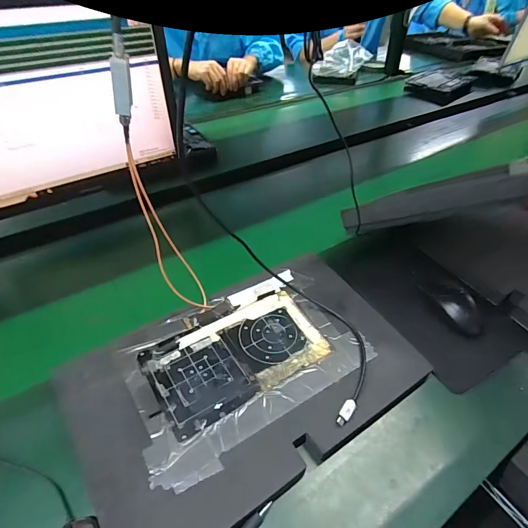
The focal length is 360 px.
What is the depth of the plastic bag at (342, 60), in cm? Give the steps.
Endpoints: (316, 76), (354, 41)
Real size ~ 18.7 cm
Size in pixels = sqrt((354 - 316)**2 + (76 - 41)**2) = 52 px
Depth = focal length * real size / size in pixels = 360 * 18.7 / 52 = 129.5 cm
